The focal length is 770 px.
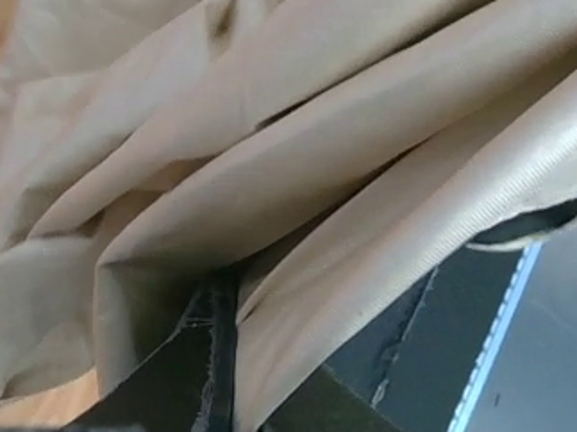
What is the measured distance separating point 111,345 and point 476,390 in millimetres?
371

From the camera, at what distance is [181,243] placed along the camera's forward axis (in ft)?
0.398

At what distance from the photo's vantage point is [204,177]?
114 mm

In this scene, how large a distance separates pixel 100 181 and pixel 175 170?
0.049ft

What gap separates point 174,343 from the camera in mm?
105

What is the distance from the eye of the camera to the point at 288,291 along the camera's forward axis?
112 millimetres

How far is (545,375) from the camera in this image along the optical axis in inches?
19.43

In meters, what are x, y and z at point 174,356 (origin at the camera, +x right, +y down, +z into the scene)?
(-0.015, 0.018, 0.101)

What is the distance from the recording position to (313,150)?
10.8 cm

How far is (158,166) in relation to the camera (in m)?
0.120

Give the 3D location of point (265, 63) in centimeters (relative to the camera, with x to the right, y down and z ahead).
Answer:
(-0.4, -2.2, 11.1)

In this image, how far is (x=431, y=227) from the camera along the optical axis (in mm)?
97

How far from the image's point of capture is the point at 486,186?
9.6cm

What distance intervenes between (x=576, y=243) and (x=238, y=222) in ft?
1.460

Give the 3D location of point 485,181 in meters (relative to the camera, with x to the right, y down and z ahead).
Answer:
(0.024, -0.004, 0.096)

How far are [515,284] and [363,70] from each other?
0.402 metres
